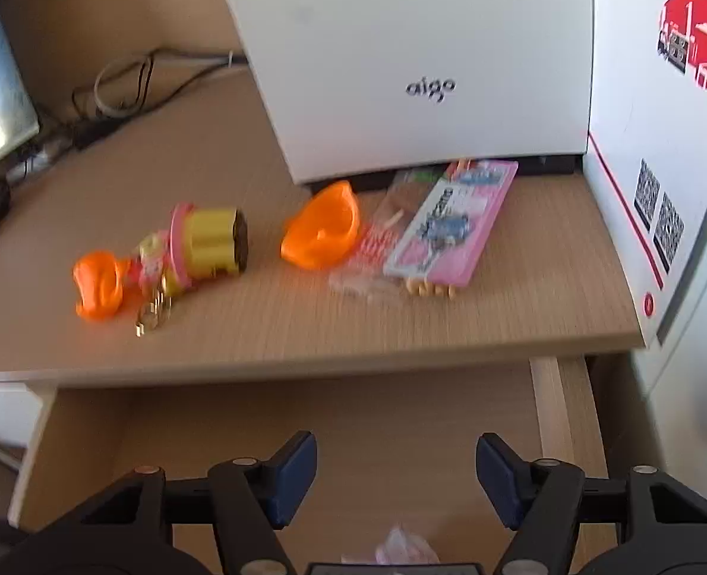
Let me know the depth of the spot at pixel (517,41). [cm] Format: JSON
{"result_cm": 23.1}

Tell me if the spot at pixel (60,77) is nearer to the camera than 29cm. Format: JSON
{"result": false}

Compare the depth of the spot at pixel (46,514) and the spot at pixel (122,506); which is closer to the camera? Format: JSON
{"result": "spot at pixel (122,506)"}

the spot at pixel (193,22) or the spot at pixel (140,319) nearer to camera
Format: JSON
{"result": "spot at pixel (140,319)"}

Estimate depth: the spot at pixel (346,540). [cm] Format: JSON
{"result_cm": 27.3}

